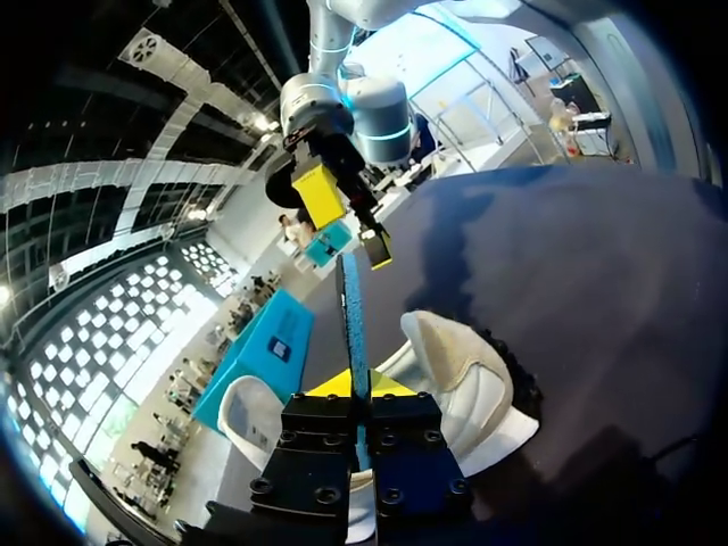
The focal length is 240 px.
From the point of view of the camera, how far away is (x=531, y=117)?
7.034 feet

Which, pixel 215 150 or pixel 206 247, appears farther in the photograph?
pixel 206 247

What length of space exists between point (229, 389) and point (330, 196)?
154 mm

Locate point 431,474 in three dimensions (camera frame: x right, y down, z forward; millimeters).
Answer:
(20, 56, 49)

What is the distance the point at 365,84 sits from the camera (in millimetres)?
290

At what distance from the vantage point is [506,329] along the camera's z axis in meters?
0.199

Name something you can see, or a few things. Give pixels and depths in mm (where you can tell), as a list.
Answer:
- shoe (460, 381): 98 mm
- insole (352, 319)

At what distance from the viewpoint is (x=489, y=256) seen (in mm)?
296

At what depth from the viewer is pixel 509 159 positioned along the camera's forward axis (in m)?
2.241

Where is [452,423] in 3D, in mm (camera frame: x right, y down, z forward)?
(43, 70, 95)

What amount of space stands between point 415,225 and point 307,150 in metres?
0.477

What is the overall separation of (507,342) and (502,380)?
4.12 inches

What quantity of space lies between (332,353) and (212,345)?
790.2 centimetres

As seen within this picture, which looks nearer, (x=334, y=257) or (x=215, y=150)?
(x=334, y=257)

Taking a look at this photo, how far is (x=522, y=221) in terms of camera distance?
0.282 meters

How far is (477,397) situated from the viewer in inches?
3.81

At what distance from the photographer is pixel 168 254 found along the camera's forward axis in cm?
681.8
